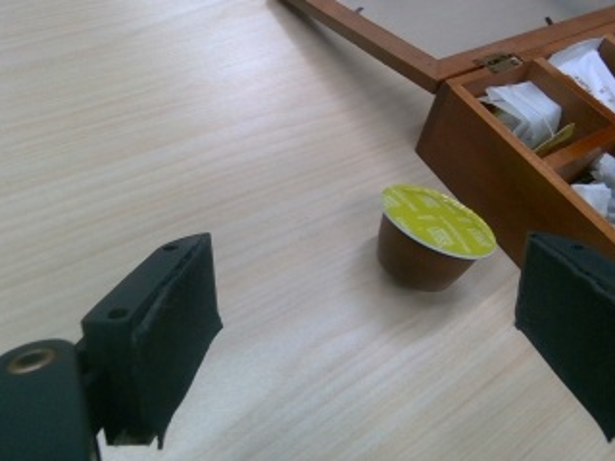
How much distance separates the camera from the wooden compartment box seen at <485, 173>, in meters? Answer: 0.202
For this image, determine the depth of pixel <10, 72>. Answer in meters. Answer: 0.254
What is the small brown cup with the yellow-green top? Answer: It looks like a coffee capsule.
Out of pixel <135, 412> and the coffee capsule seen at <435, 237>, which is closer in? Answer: pixel <135, 412>
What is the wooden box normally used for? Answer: It is normally used for storing and sorting small items in its compartments.
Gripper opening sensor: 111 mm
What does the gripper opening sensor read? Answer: The gripper opening sensor reads 111 mm.
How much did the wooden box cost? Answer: I can't tell its price from the photo.
